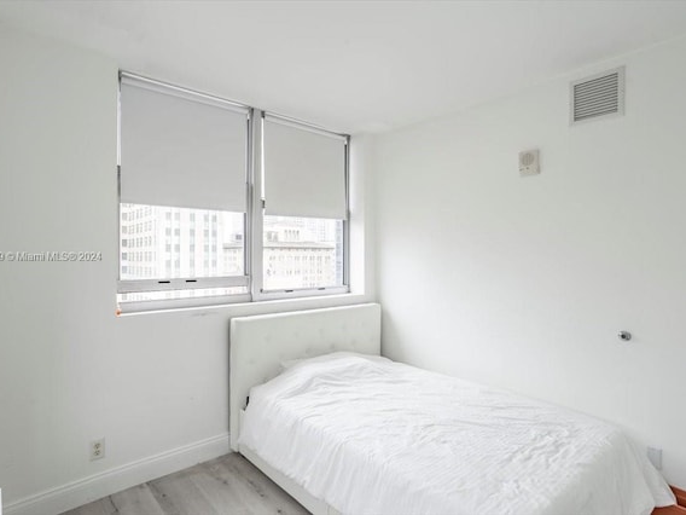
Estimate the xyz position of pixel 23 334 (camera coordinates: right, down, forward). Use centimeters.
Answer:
(-162, 39, 190)

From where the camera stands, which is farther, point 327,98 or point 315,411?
point 327,98

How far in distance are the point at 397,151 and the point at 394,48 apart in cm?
140

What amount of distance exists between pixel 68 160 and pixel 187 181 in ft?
2.35

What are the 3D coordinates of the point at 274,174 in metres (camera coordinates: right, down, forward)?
(-0.57, -0.68, 3.14)

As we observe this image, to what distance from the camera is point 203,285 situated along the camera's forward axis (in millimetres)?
2718

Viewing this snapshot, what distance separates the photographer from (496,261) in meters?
2.82

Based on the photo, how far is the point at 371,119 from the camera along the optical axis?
10.6 feet

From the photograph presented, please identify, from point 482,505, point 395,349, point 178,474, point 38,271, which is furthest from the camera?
point 395,349

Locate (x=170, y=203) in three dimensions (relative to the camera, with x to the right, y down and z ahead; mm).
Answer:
(-1157, -362, 2537)

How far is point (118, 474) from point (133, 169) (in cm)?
182

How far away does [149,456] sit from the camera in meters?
2.32

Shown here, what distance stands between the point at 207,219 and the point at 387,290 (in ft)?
5.76

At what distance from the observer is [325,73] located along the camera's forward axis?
7.86 feet

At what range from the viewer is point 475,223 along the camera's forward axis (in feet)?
9.64

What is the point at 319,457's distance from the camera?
194cm

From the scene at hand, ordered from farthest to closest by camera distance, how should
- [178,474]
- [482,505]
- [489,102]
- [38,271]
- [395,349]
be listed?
[395,349] > [489,102] > [178,474] > [38,271] > [482,505]

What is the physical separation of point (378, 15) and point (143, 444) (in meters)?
2.72

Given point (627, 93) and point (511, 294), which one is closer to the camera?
point (627, 93)

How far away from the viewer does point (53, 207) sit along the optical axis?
1987 mm

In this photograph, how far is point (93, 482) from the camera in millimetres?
2090

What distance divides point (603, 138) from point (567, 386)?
155 centimetres
